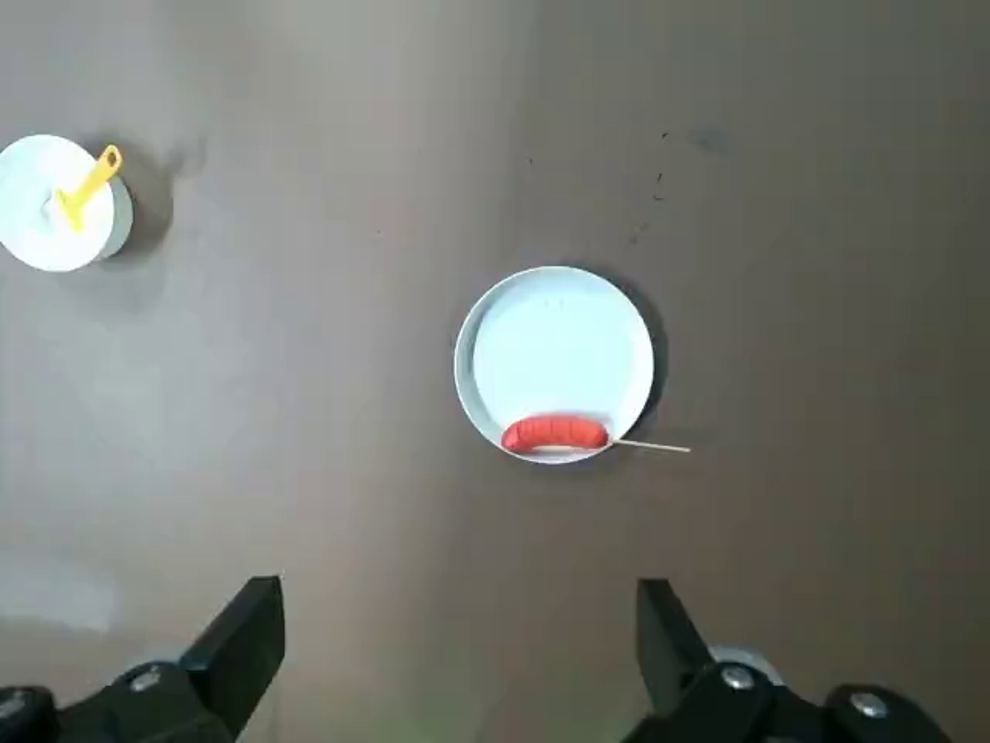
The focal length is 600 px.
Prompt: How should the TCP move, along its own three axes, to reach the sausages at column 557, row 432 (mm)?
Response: 63 millimeters to the right, 45 millimeters down and 393 millimeters forward

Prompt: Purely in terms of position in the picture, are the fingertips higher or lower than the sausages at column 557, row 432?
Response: lower

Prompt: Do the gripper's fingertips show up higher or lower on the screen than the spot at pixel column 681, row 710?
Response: higher

